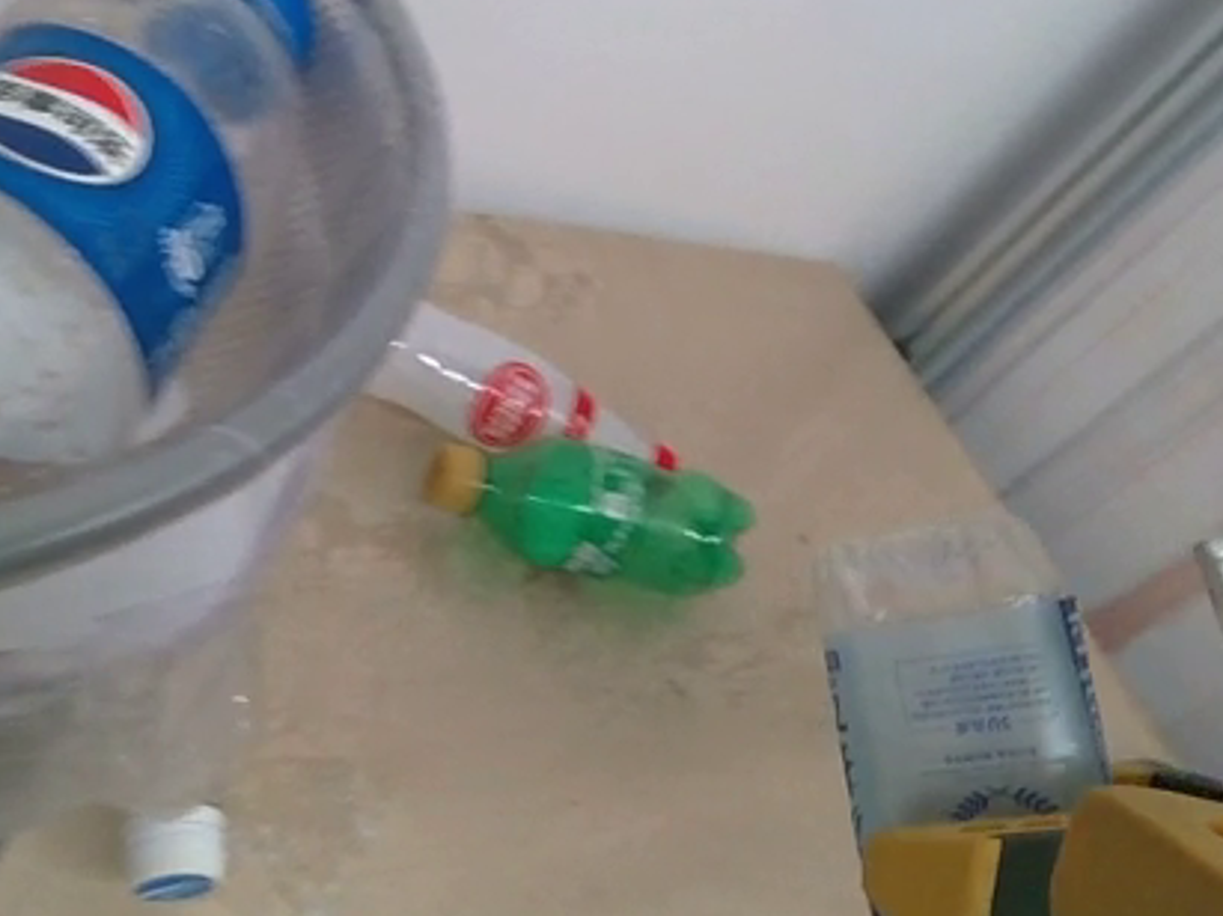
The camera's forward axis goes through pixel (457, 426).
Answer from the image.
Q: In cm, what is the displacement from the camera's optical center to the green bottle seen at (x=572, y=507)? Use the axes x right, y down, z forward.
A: (5.1, 3.6, 51.9)
